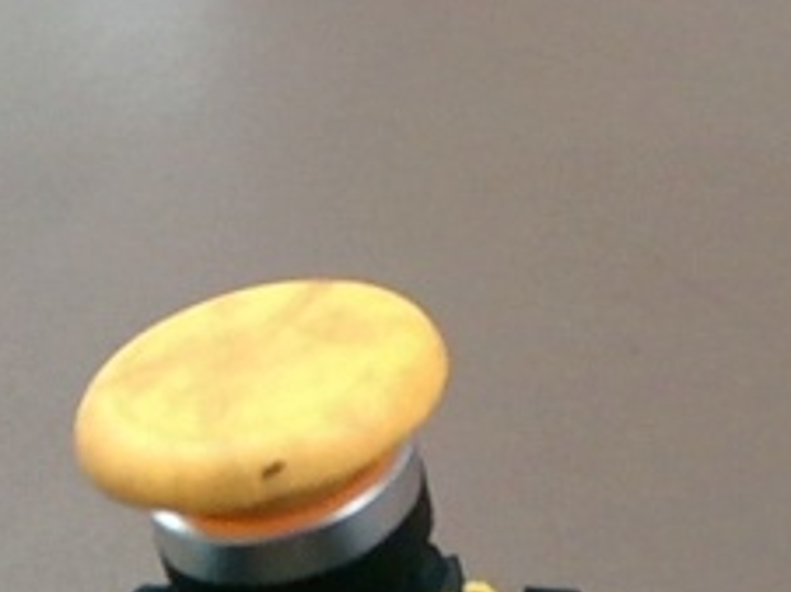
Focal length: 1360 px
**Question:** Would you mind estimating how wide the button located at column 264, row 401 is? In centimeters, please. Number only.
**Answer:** 3.7

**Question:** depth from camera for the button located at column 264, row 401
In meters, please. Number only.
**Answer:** 0.132

